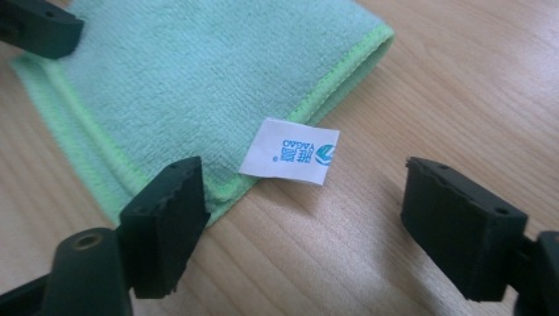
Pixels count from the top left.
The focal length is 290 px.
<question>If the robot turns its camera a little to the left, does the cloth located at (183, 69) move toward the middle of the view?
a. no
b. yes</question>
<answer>b.</answer>
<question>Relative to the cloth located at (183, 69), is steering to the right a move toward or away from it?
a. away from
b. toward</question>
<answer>a.</answer>
